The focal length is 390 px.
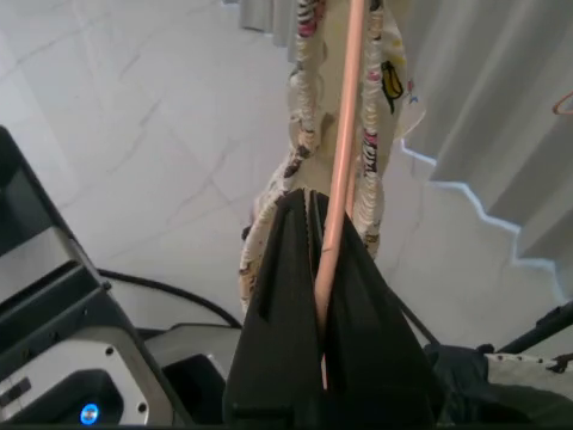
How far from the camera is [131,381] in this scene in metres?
0.333

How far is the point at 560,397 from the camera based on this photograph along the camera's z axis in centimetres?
74.6

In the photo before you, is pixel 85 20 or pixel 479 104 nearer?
pixel 479 104

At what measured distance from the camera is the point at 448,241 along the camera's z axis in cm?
136.7

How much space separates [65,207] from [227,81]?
36.54 inches

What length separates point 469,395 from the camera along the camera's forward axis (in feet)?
1.986

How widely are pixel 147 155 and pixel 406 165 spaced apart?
1033 mm

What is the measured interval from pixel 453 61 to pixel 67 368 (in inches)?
54.68

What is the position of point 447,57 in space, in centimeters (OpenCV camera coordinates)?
(54.5, -53.4, 130.9)

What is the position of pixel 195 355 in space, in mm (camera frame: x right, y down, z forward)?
(-197, 303, 819)

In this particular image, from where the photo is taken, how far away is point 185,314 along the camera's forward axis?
3.671ft

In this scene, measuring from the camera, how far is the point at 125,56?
1.834 metres

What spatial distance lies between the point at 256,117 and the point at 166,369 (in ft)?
3.798

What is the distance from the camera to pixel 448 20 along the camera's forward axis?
1254mm

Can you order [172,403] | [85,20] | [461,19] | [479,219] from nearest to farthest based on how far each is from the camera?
[172,403] → [461,19] → [479,219] → [85,20]

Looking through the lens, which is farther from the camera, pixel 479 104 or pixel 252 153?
pixel 252 153

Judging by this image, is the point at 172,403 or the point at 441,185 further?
the point at 441,185

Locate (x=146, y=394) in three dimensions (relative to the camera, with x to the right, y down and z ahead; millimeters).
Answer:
(-123, 158, 330)

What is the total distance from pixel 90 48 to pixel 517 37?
5.933 ft

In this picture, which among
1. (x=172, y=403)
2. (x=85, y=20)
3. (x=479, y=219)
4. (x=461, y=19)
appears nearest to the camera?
(x=172, y=403)

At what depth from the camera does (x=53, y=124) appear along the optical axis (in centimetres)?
150.0

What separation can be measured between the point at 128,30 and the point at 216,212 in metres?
1.280

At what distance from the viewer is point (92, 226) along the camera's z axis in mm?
1253
